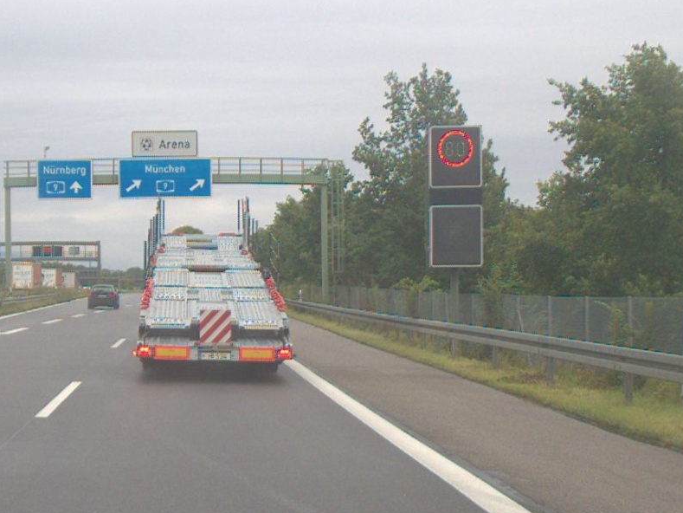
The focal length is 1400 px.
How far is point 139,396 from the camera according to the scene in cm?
1918

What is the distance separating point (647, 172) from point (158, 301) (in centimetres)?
2740

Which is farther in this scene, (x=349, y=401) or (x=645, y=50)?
(x=645, y=50)

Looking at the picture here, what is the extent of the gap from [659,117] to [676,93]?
2712 millimetres

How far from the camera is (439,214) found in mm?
38373

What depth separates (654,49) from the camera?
48687mm

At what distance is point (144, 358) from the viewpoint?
21.5m

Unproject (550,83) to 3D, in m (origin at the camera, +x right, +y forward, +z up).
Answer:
(7.40, 51.26, 5.88)

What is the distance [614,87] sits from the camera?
53.2 meters

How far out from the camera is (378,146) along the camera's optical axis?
229 feet

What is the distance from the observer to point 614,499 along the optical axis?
35.5 ft

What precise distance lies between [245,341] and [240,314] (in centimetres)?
64

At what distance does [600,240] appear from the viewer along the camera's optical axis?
4822cm

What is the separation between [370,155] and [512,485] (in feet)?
183

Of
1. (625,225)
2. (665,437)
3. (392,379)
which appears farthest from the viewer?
(625,225)

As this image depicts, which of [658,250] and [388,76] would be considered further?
[388,76]

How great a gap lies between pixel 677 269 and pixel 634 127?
4867 millimetres

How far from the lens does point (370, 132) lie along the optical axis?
2748 inches

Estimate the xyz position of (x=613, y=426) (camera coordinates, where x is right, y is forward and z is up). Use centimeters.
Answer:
(321, 1706, -193)

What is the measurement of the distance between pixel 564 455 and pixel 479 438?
135 centimetres

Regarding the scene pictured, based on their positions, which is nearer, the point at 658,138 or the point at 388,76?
the point at 658,138

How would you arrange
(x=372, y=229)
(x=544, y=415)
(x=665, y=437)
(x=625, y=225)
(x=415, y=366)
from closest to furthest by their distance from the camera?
(x=665, y=437)
(x=544, y=415)
(x=415, y=366)
(x=625, y=225)
(x=372, y=229)

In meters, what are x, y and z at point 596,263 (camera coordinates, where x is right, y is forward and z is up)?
(8.27, 46.80, -0.25)
